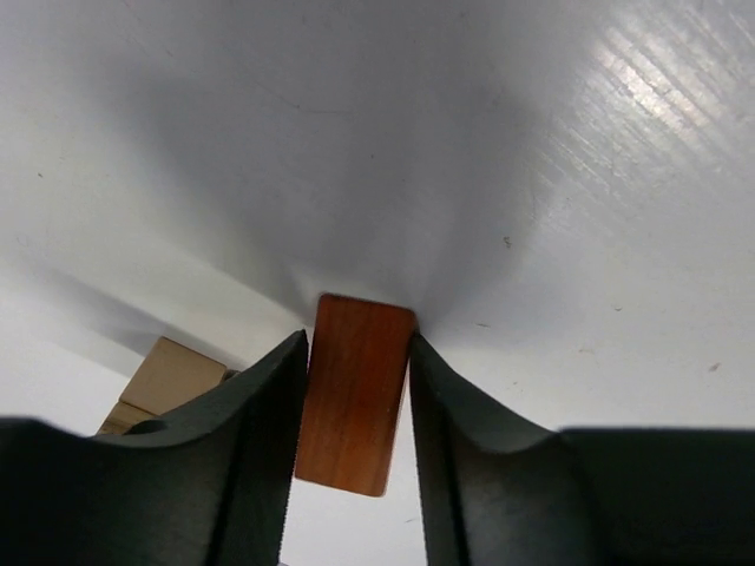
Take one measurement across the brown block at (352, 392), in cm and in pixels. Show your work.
Physical size ≈ 5.9 cm
Endpoints: (335, 487), (369, 302)
Size in the image = √((369 - 335)² + (487 - 302)²) = 188 px
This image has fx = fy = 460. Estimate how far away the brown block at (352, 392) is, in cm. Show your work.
Depth = focal length · physical size / size in the image = 460 · 5.9 / 188 = 14.4 cm
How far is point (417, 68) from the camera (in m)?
0.087
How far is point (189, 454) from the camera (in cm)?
5.8
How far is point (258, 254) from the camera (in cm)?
13.7
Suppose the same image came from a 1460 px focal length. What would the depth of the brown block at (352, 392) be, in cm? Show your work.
Depth = focal length · physical size / size in the image = 1460 · 5.9 / 188 = 45.8 cm
